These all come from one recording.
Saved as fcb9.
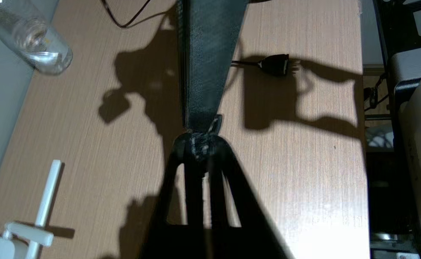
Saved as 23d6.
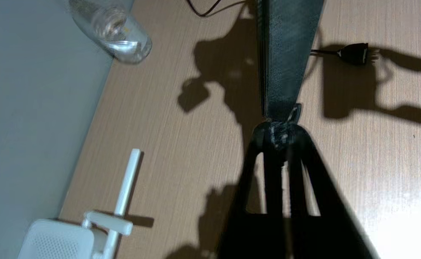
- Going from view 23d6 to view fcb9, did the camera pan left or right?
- right
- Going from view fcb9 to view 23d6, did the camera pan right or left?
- left
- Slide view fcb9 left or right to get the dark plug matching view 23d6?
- right
